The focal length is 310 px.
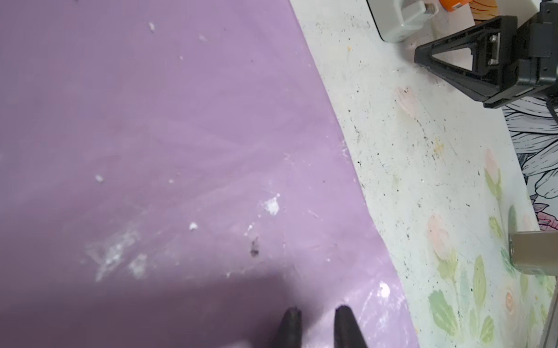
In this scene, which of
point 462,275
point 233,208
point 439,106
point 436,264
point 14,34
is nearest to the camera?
point 14,34

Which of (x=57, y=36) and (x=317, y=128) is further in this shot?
(x=317, y=128)

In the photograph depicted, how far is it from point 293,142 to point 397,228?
185 millimetres

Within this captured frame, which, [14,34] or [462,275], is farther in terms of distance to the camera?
[462,275]

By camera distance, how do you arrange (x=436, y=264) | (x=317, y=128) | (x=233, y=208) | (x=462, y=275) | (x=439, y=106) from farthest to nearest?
(x=439, y=106) → (x=462, y=275) → (x=436, y=264) → (x=317, y=128) → (x=233, y=208)

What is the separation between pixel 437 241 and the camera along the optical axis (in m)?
0.288

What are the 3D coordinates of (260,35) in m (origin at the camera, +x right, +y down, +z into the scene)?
(-0.006, -0.045, 0.106)

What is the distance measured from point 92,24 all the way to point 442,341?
0.316 m

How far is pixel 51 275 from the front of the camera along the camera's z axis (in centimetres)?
6.9

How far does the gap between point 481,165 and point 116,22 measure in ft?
1.401

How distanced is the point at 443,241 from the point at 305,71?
256 mm

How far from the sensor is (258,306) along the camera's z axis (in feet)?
0.305

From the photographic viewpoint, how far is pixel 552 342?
417 millimetres

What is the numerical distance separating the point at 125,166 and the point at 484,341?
0.377m

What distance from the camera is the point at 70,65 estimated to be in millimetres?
75

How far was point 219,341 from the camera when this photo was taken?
85 millimetres

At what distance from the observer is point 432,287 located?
0.894 feet

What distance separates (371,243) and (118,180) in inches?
3.44

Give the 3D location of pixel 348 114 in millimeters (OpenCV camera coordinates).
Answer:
(57, -45, 244)

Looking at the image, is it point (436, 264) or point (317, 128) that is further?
point (436, 264)

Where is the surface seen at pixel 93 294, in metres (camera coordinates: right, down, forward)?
(-0.037, 0.023, 0.072)

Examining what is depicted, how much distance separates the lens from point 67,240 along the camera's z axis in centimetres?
7.1

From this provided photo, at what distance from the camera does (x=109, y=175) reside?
76 millimetres
